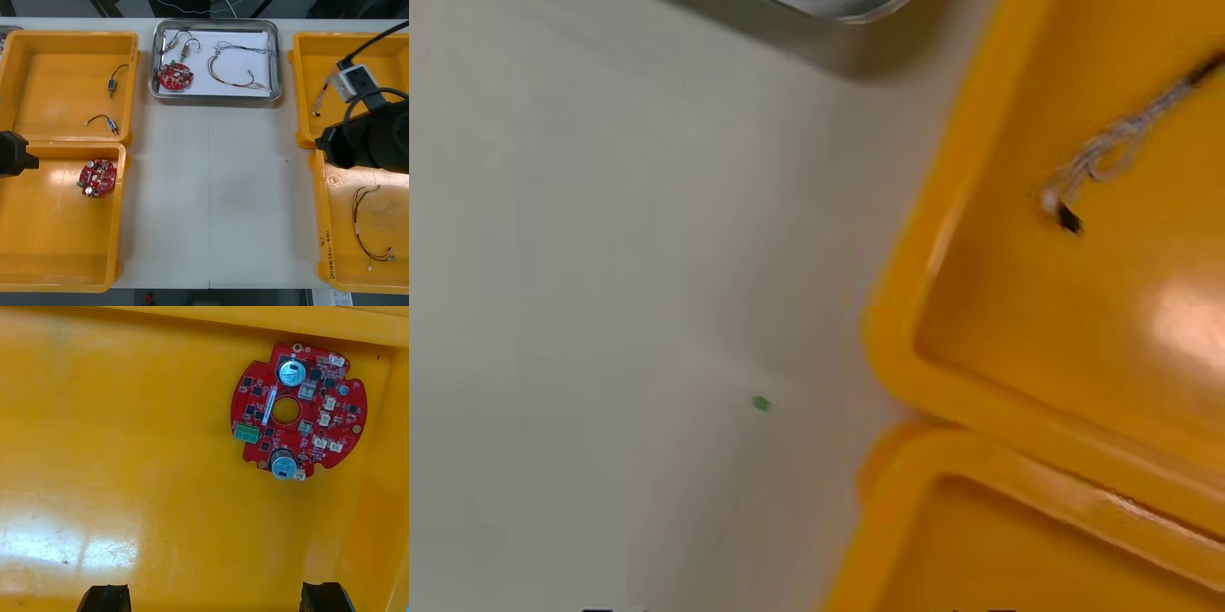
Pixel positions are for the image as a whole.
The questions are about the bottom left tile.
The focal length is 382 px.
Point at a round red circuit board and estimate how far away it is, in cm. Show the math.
Position in the image: (298, 410)
Edge pixels: (281, 478), (315, 347)
Apparent span = sqrt((315 - 281)^2 + (478 - 347)^2) = 135 px
Real span ≈ 8.9 cm
Distance from the camera = focal length * real span / apparent span = 382 * 8.9 / 135 = 25.2 cm
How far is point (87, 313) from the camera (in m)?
0.239
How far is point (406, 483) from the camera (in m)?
0.240
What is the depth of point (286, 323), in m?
0.186
